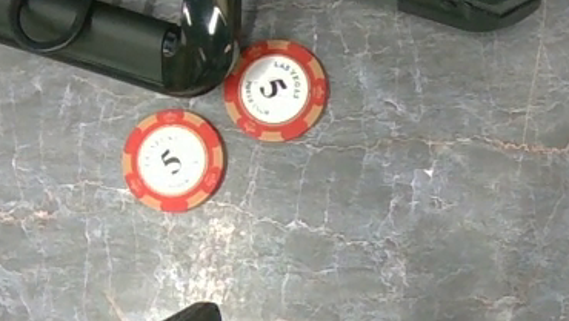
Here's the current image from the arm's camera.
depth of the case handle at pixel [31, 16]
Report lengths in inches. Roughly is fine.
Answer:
11 in
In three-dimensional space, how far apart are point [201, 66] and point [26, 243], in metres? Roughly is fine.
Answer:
0.10 m
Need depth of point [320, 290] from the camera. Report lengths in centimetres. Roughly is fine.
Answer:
25 cm
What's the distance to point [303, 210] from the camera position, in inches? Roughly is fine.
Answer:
10 in
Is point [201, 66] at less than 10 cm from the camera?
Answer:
nope
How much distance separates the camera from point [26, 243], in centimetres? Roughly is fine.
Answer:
28 cm
